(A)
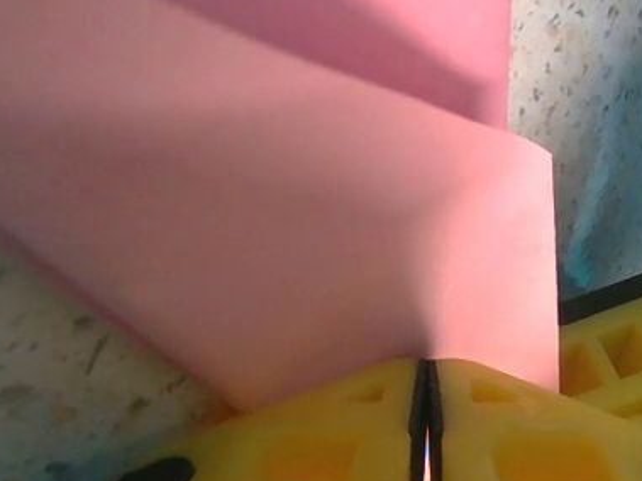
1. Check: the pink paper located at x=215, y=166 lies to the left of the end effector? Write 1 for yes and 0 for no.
1
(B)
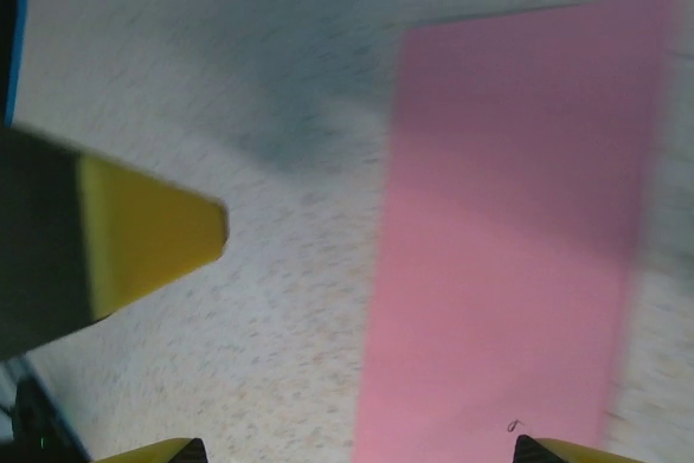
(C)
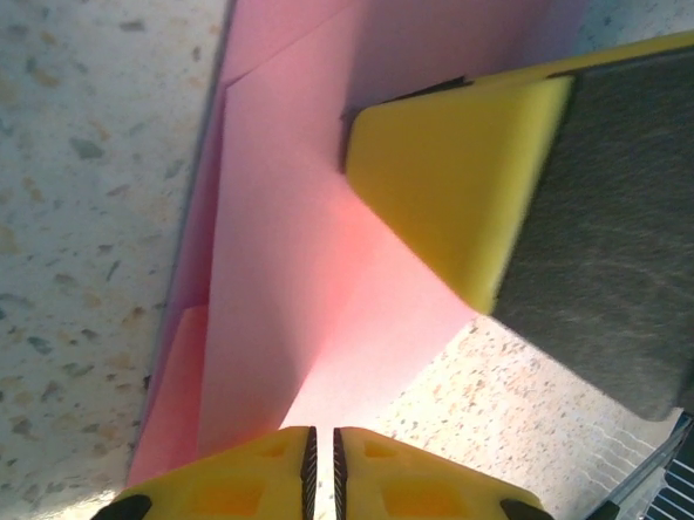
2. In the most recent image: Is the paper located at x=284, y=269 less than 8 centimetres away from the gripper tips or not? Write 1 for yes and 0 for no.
1
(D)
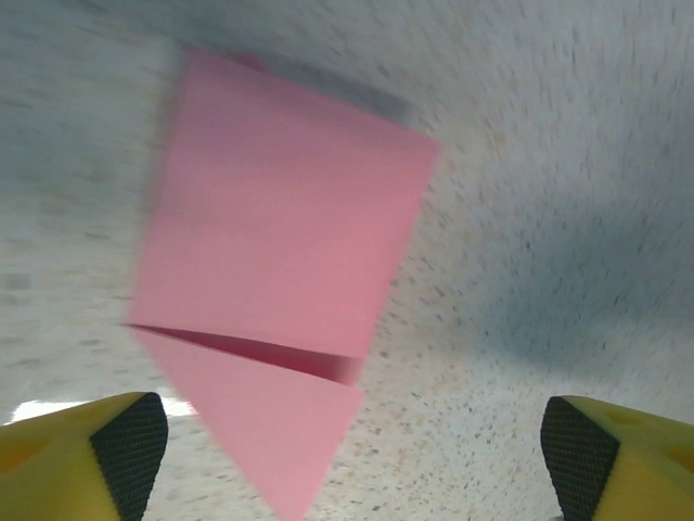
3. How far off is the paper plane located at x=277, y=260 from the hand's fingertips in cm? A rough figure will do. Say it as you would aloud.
Nine centimetres
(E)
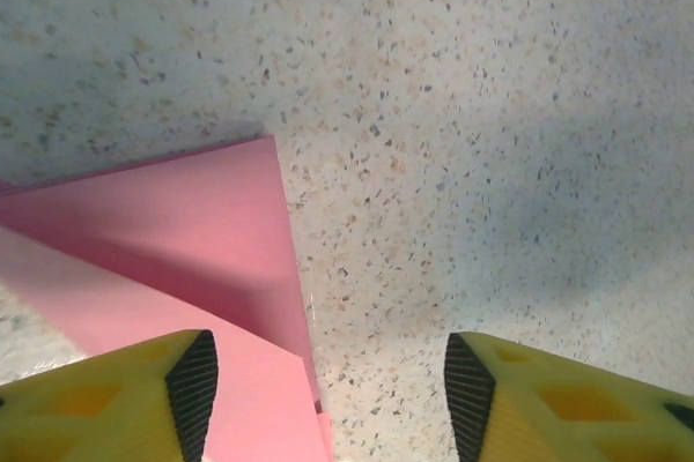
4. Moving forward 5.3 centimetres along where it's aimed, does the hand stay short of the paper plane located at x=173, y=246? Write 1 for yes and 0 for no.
0
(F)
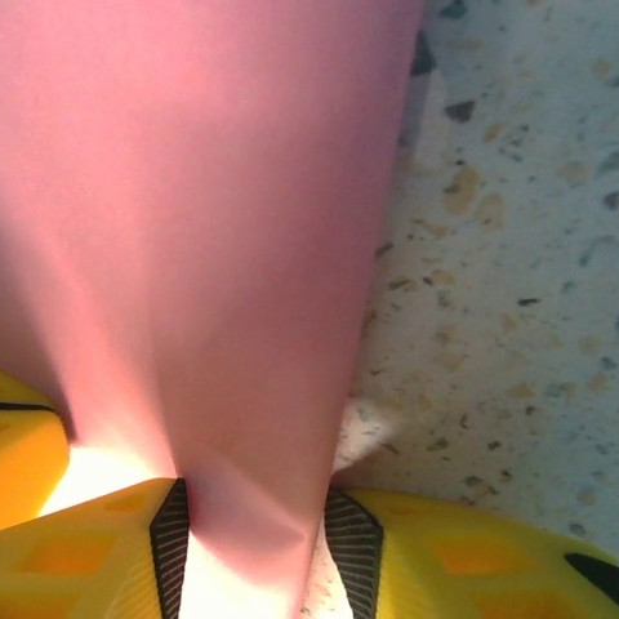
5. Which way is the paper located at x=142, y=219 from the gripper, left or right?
Left
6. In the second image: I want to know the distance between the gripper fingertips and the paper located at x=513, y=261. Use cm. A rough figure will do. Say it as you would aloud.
Ten centimetres
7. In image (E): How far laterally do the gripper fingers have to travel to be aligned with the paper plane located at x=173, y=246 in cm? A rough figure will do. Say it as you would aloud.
Five centimetres to the left
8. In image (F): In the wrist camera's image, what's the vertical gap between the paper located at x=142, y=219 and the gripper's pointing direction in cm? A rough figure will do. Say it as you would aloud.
Five centimetres up
